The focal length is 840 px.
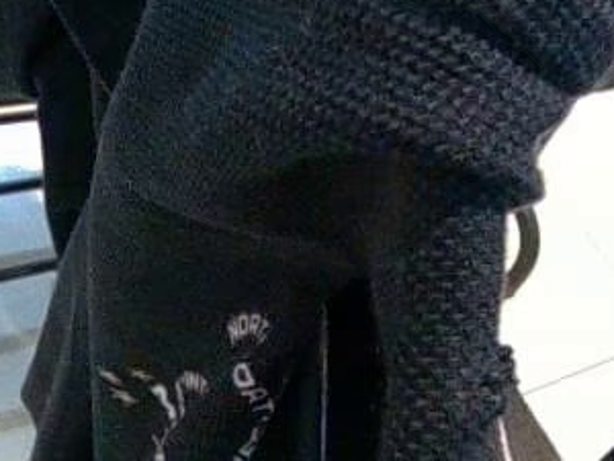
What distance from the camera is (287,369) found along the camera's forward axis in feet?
0.28

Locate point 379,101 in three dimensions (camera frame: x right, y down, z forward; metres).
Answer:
(0.006, -0.010, 0.067)

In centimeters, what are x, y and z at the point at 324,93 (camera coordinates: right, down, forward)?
(0.2, -1.2, 7.3)

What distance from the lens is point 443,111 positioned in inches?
2.41

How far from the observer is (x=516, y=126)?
0.06 metres

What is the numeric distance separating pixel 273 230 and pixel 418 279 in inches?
0.69

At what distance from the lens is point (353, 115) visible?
0.07 m

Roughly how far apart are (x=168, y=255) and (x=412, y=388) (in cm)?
3.4

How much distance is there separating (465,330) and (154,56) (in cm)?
3.7

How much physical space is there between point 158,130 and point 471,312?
0.03m

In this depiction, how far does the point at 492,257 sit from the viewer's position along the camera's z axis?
6.3 centimetres

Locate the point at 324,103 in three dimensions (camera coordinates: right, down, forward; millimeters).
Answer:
(2, -11, 74)

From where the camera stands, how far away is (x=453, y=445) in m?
0.06

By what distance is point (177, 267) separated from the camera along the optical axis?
89 millimetres

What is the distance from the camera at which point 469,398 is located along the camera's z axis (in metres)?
0.06

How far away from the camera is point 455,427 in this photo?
0.211ft
